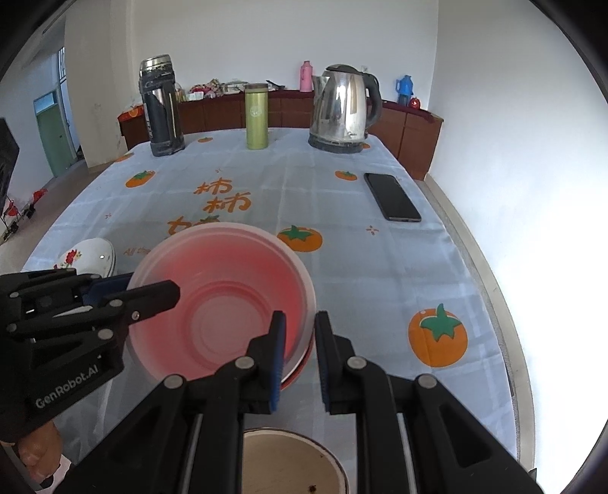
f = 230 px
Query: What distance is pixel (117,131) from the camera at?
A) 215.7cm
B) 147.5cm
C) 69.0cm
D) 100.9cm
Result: A
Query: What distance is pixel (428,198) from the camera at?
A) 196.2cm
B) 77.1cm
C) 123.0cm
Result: A
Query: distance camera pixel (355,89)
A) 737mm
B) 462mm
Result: B
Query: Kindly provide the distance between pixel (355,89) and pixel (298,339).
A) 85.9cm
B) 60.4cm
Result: B
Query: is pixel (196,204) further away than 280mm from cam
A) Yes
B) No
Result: A
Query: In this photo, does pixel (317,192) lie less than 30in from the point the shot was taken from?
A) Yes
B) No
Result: A
